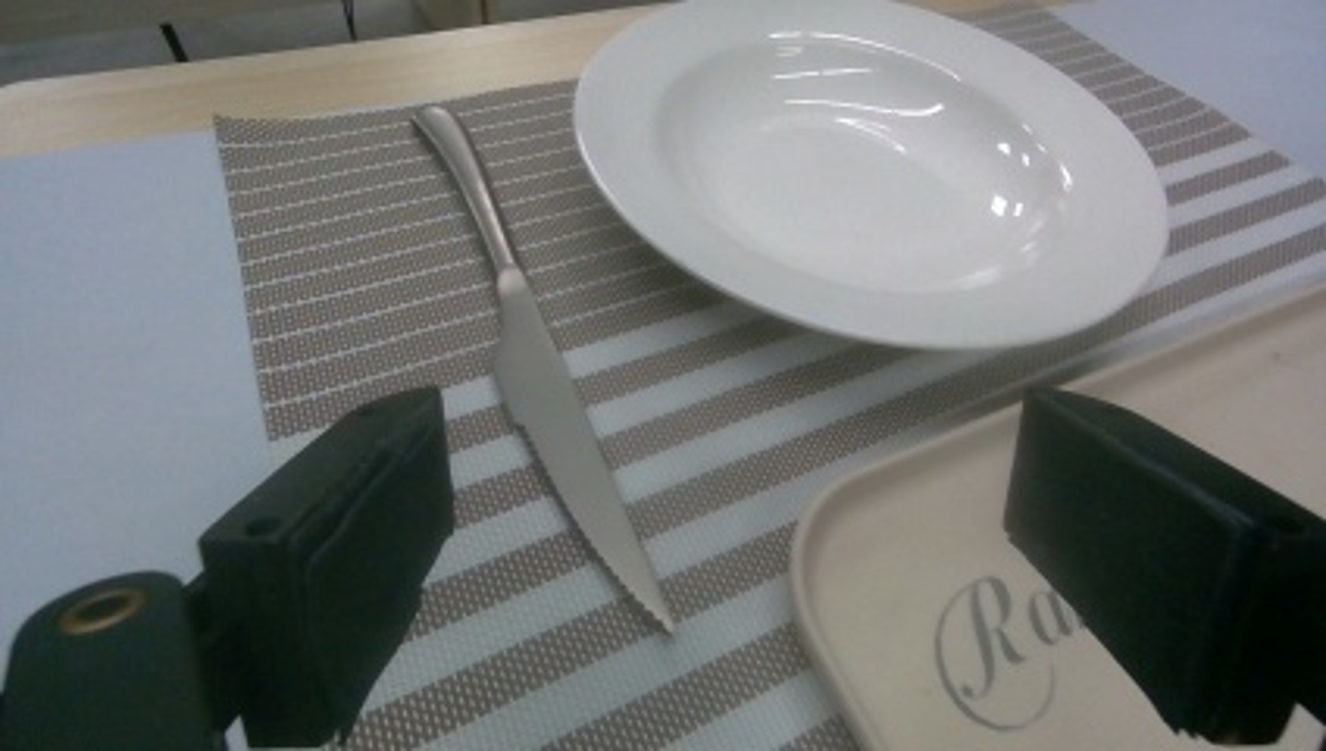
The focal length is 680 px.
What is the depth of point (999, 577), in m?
0.175
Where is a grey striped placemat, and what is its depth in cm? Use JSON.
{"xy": [358, 264], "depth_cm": 22.6}
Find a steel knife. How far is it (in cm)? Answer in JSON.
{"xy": [539, 377], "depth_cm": 20.2}
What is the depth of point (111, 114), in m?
0.294
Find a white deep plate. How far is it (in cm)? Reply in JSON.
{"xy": [867, 161], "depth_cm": 27.9}
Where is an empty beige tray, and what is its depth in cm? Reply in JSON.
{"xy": [852, 517], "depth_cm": 18.0}
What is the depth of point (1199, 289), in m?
0.256
